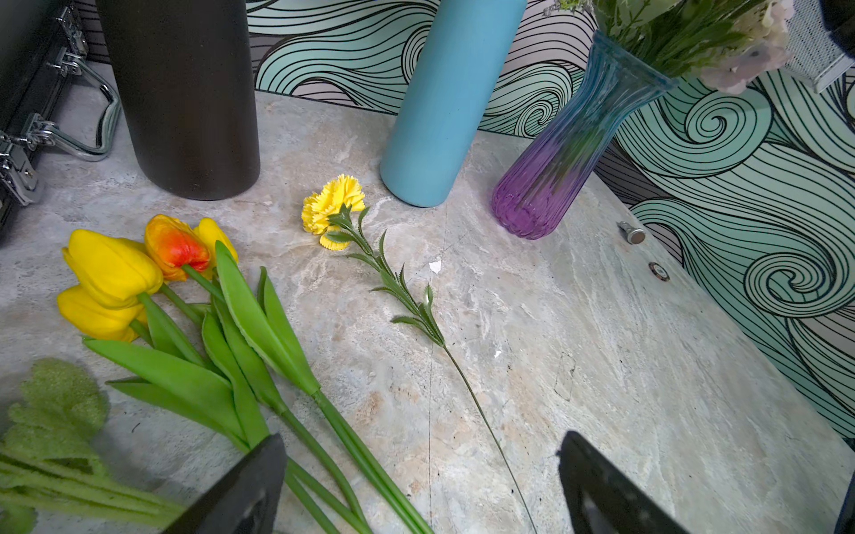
- Which one's nearer to the gripper jaws — the blue vase seen at (444, 101) or the yellow carnation?
- closer: the yellow carnation
- Relative move from jaws to the purple vase seen at (545, 184)?
- To get to the purple vase seen at (545, 184): 6.4 in right, 0.3 in up and 13.4 in forward.
